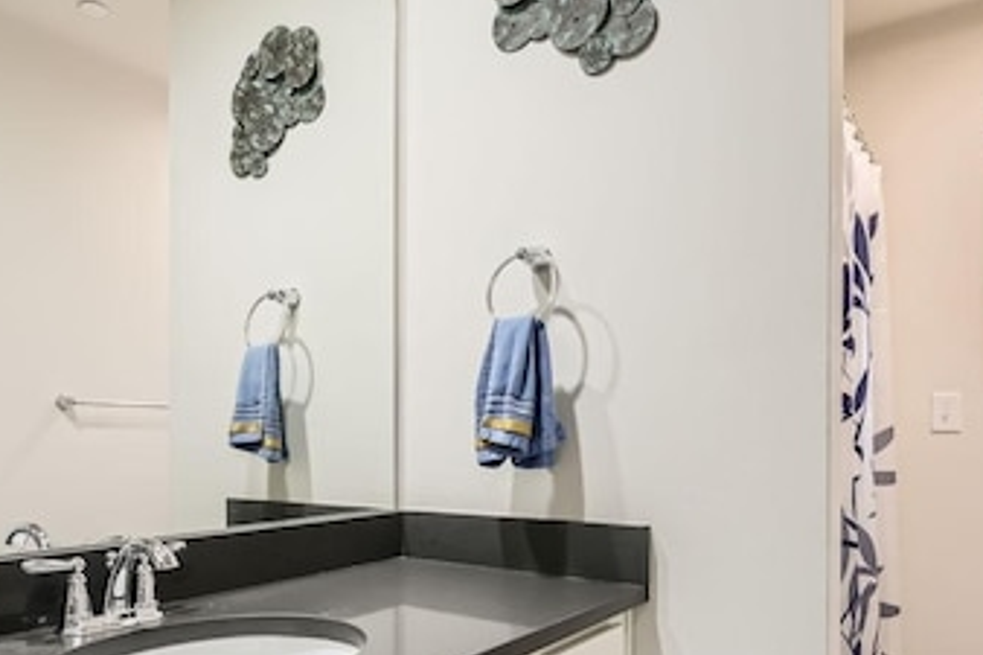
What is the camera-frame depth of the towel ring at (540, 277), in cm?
149.7
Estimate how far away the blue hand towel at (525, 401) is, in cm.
142.3
